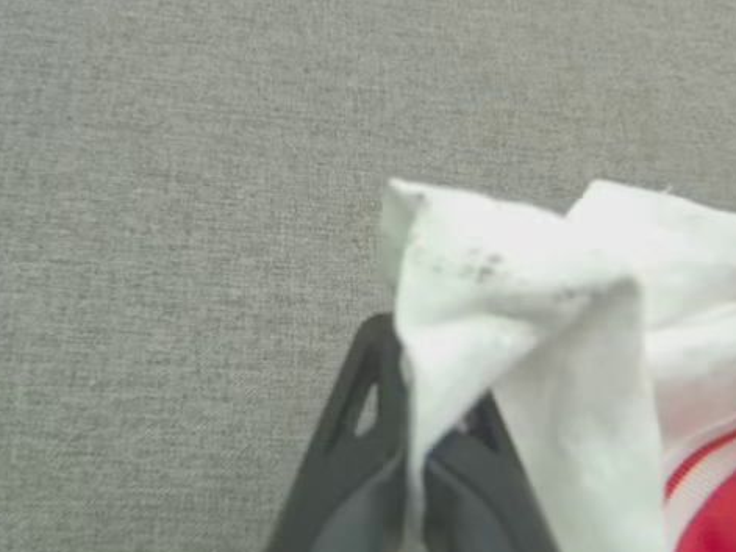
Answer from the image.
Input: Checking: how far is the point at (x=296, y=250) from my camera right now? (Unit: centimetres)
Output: 19.4 centimetres.
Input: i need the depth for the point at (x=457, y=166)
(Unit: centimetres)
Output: 21.8 centimetres.
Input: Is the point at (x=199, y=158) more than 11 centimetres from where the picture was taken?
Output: Yes.
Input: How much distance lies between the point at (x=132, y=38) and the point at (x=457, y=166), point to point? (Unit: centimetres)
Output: 10.4 centimetres.
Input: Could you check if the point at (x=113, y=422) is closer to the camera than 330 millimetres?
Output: Yes.
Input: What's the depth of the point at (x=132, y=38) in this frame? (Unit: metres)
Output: 0.229 metres.
